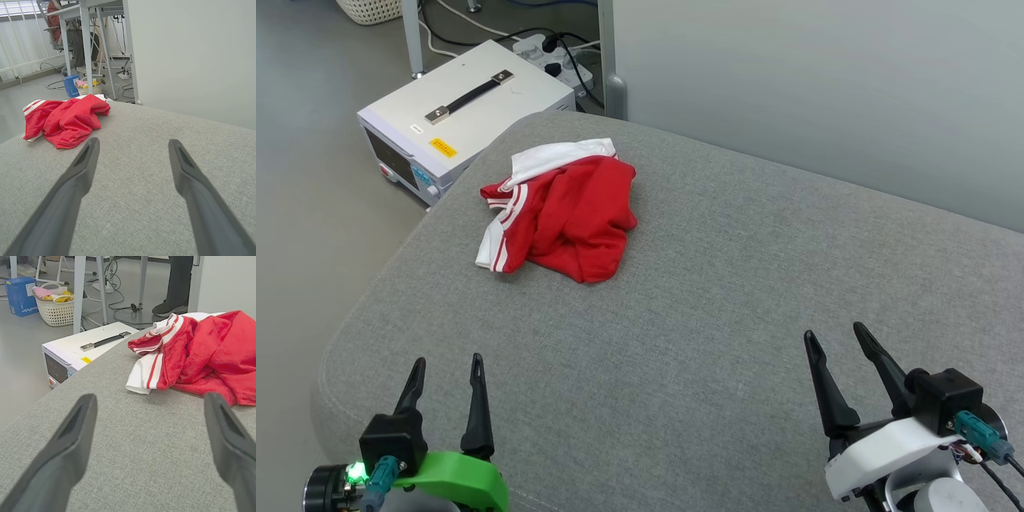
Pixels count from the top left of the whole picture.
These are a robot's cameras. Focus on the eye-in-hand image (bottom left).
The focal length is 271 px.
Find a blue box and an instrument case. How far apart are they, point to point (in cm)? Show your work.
Blue box: pixel (20, 296), depth: about 142.3 cm
Instrument case: pixel (87, 346), depth: about 82.8 cm
Gap in the image plane: about 58.2 cm
Depth gap = 142.3 - 82.8 = 59.5 cm
Total distance = sqrt(gap in the image plane^2 + depth gap^2) = sqrt(58.2^2 + 59.5^2) = 83.2 cm
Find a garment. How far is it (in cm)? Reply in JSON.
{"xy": [212, 353], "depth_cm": 31.5}
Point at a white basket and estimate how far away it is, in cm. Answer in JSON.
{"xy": [56, 310], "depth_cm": 130.6}
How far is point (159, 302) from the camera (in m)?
1.730
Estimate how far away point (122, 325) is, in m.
0.987
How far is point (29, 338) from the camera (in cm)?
133.1
